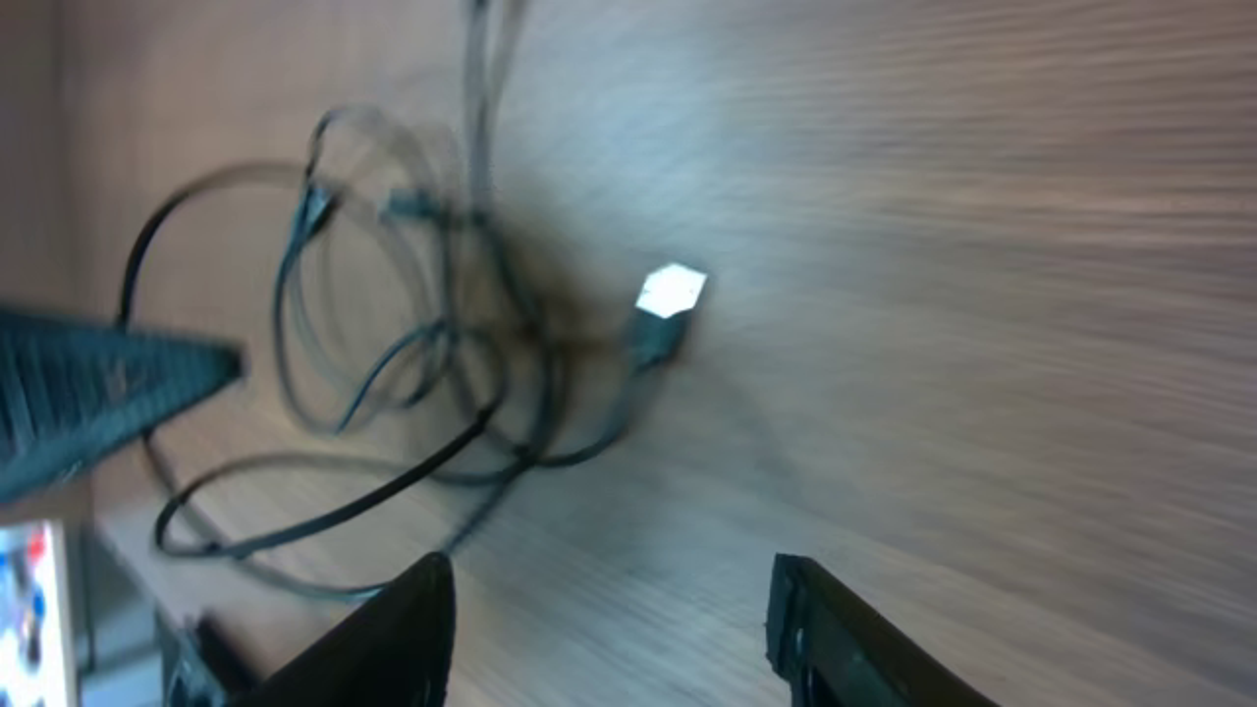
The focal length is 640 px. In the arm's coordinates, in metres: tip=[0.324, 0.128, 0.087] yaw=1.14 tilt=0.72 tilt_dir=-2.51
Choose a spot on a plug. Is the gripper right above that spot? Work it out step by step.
Plug: at (670, 293)
Where the gripper would land: (847, 452)
Offset right in the picture ≈ -0.059 m
Offset up in the picture ≈ 0.042 m
Picture right, in the arm's axes = (cos(yaw), sin(yaw)) = (cos(1.14), sin(1.14)) = (0.418, 0.909)
Picture up, in the arm's axes = (-sin(yaw), cos(yaw)) = (-0.909, 0.418)
Move = offset right × picture right + offset up × picture up = -0.059 × (0.418, 0.909) + 0.042 × (-0.909, 0.418) = (-0.063, -0.036) m
Goal = tip + move = (0.324, 0.128) + (-0.063, -0.036) = (0.261, 0.092) m
Distance to move = √((-0.063)² + (-0.036)²) = 0.073 m
Lined up (within 0.02 m)? 0.073 ≥ 0.02, so no
